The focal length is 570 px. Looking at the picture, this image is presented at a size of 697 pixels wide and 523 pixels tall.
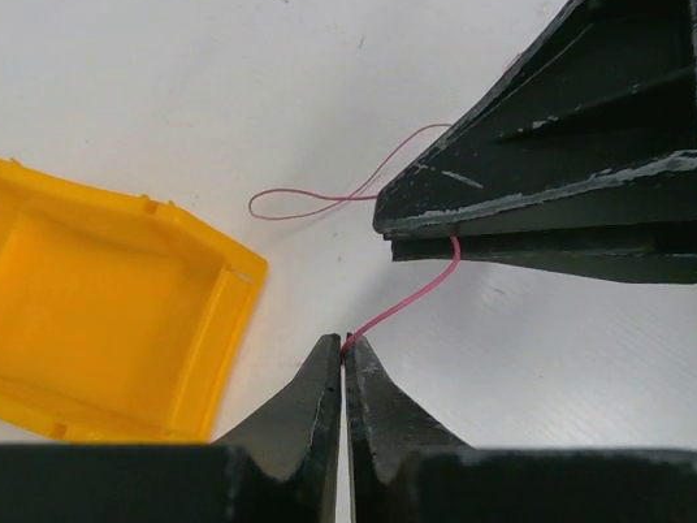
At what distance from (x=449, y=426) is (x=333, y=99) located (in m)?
0.228

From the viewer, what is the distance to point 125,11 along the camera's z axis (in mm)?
410

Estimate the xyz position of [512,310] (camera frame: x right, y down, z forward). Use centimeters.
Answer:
(10.3, 3.1, 35.1)

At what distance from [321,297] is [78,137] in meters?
0.198

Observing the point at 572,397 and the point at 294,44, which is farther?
the point at 294,44

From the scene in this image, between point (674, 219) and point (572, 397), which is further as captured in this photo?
point (572, 397)

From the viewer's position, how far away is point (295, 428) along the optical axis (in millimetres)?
84

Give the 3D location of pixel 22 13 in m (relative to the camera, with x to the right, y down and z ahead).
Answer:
(-0.234, -0.178, 0.409)

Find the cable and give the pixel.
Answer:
(406, 299)

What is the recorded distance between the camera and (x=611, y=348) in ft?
1.132

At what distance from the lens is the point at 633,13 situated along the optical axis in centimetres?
14.1

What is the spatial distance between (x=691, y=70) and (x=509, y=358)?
9.75 inches

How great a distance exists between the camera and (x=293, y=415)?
0.090 metres

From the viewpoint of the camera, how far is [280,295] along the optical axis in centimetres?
35.2

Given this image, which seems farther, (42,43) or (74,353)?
(42,43)

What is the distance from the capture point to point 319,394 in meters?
0.099

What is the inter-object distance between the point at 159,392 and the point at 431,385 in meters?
0.161

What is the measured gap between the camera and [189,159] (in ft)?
1.240
